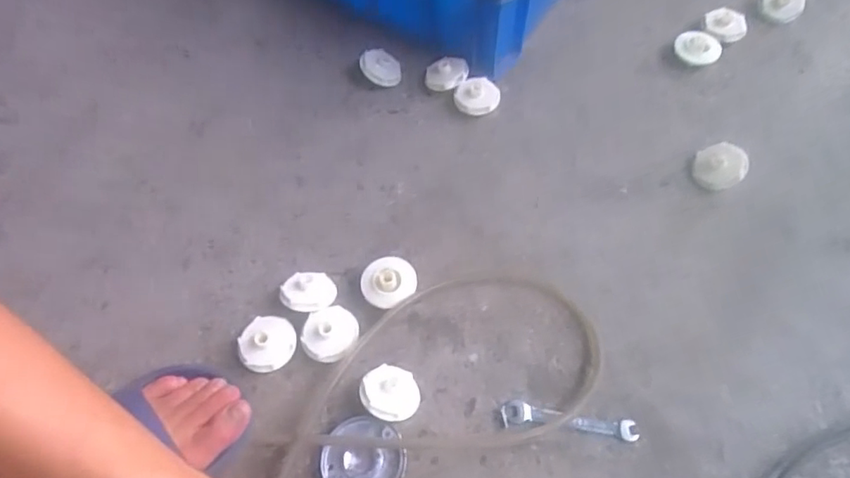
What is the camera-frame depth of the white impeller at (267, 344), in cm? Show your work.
Edge pixels: (236, 344), (297, 344)
Real span parallel to the image plane ≈ 5.8 cm
Apparent span = 297 - 236 = 61 px
Focal length ≈ 560 px
Depth = focal length * real span / apparent span = 560 * 5.8 / 61 = 53.2 cm
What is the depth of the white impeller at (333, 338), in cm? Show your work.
Edge pixels: (300, 336), (359, 336)
Real span parallel to the image plane ≈ 5.8 cm
Apparent span = 359 - 300 = 59 px
Depth = focal length * real span / apparent span = 560 * 5.8 / 59 = 55.1 cm
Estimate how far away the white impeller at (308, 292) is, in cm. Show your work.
Edge pixels: (278, 292), (337, 292)
Real span parallel to the image plane ≈ 5.9 cm
Apparent span = 337 - 278 = 59 px
Depth = focal length * real span / apparent span = 560 * 5.9 / 59 = 56.0 cm
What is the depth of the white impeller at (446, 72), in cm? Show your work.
Edge pixels: (425, 74), (468, 74)
Real span parallel to the image plane ≈ 5.4 cm
Apparent span = 468 - 425 = 43 px
Depth = focal length * real span / apparent span = 560 * 5.4 / 43 = 70.3 cm
